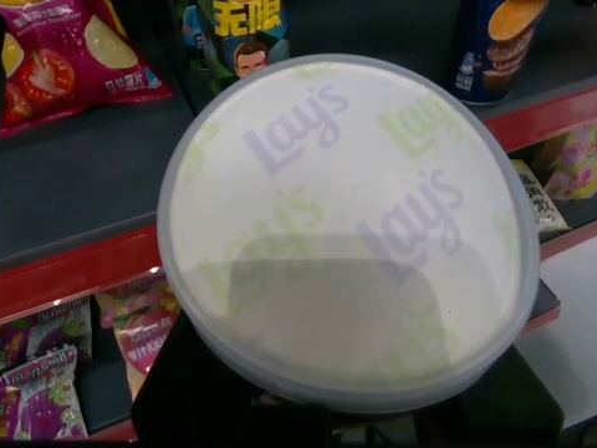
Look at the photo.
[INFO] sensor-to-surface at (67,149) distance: 37 centimetres
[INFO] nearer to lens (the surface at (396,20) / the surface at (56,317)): the surface at (396,20)
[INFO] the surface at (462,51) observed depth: 38 centimetres
